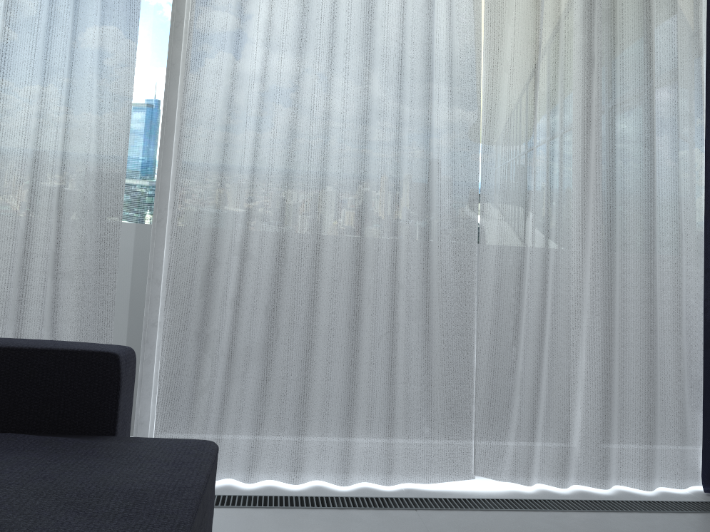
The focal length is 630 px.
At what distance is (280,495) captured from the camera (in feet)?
7.03

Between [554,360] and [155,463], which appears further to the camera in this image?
[554,360]

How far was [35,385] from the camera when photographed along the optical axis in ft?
5.17

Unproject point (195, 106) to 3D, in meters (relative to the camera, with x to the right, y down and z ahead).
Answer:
(-0.58, -0.57, 2.23)

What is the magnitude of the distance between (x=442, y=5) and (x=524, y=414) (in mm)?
1576

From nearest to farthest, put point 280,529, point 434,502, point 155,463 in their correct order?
point 155,463
point 280,529
point 434,502

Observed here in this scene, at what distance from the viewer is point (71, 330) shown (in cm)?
221

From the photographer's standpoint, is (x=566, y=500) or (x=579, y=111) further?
(x=579, y=111)

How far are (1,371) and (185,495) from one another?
0.70 metres

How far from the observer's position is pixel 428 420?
2281mm

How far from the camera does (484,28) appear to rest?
93.8 inches

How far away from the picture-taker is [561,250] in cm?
241

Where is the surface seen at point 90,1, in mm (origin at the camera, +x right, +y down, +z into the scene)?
(-978, -979, 2255)

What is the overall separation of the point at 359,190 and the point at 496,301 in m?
0.66

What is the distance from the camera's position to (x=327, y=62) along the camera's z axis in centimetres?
229

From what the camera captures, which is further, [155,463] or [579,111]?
[579,111]

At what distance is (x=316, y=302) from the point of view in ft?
7.39

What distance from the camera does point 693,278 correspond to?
2479mm

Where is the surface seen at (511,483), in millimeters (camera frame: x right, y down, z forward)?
(580, 802, 2410)

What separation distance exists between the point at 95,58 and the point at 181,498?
1740 millimetres

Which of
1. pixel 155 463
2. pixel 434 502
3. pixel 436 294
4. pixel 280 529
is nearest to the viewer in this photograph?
pixel 155 463

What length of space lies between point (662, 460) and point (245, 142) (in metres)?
1.95

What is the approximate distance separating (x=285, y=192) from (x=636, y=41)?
152 centimetres
